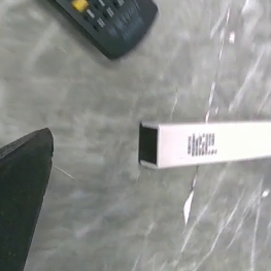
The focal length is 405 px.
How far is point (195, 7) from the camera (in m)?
0.31
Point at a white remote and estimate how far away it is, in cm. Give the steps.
Pixel: (222, 143)
Edge pixels: (221, 122), (222, 162)
Apparent size = sqrt((222 - 221)**2 + (162 - 122)**2) = 40 px
Physical size ~ 2.9 cm
Depth = focal length * physical size / apparent size = 405 * 2.9 / 40 = 29.4 cm
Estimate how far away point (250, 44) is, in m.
0.34
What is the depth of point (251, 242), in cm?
35.2
